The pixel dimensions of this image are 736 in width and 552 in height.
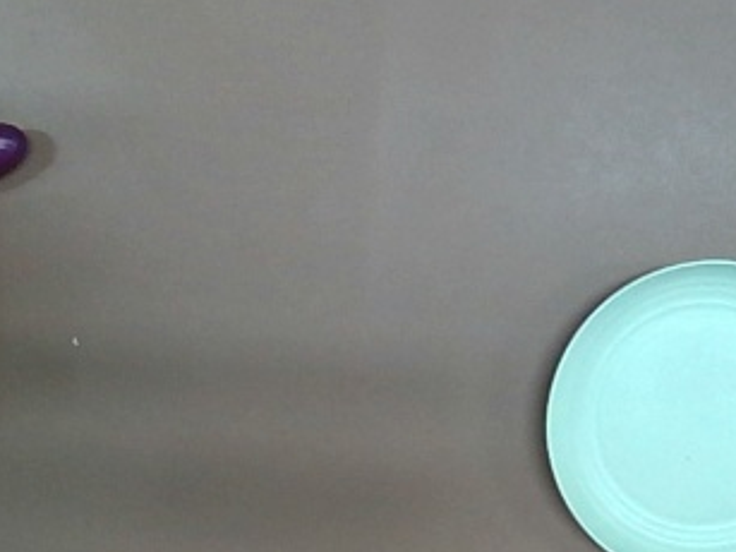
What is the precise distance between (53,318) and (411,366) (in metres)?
0.257

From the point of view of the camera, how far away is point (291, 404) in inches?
26.29

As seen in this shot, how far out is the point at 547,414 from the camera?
0.621m

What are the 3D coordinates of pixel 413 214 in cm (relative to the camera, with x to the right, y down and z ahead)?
(3.3, -4.2, 64.9)

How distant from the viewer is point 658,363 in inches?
24.33

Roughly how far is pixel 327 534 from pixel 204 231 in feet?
0.758

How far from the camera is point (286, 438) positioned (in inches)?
26.35

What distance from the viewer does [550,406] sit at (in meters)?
0.619

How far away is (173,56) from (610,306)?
34.5 centimetres

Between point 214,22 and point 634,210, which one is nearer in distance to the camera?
point 634,210

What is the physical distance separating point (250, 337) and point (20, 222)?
181 millimetres

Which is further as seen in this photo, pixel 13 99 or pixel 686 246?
pixel 13 99

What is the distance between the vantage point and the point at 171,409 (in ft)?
2.237

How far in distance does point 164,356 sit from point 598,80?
35.9cm

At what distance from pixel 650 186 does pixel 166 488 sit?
0.405m

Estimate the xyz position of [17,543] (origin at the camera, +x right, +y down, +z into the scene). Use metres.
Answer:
(-0.253, 0.196, 0.704)

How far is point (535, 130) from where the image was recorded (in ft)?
2.077

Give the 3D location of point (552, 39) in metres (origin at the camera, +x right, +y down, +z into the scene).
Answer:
(0.126, -0.160, 0.629)

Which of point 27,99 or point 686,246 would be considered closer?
point 686,246

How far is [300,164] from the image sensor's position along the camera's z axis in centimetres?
66.0

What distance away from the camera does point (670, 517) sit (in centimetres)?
61.8
